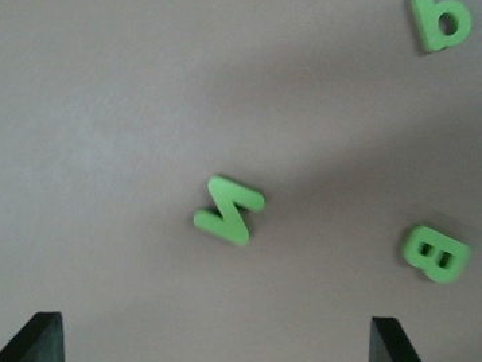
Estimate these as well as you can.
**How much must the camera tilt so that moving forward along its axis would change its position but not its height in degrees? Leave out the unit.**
80

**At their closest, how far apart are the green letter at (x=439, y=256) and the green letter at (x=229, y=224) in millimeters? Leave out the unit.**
83

